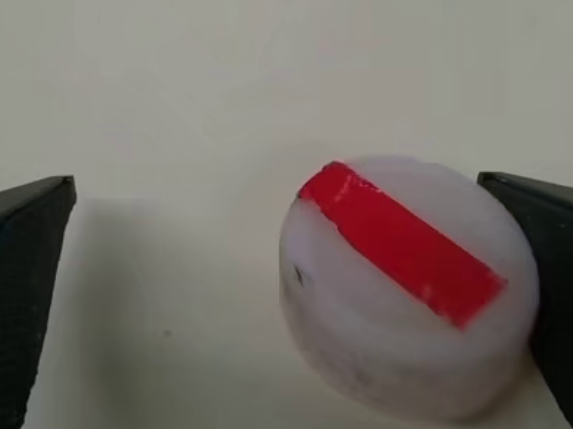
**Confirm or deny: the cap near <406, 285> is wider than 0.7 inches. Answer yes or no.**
yes

